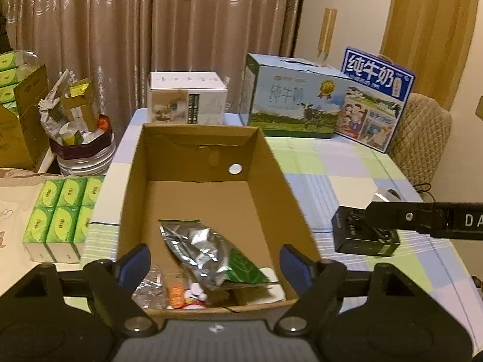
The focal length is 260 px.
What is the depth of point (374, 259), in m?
0.419
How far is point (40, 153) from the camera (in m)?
1.016
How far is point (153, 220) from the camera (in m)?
0.447
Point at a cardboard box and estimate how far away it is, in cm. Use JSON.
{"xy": [180, 98], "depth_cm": 59.4}
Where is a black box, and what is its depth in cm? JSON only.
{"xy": [353, 237], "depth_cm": 40.7}
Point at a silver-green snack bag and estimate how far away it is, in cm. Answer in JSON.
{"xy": [218, 265], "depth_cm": 30.6}
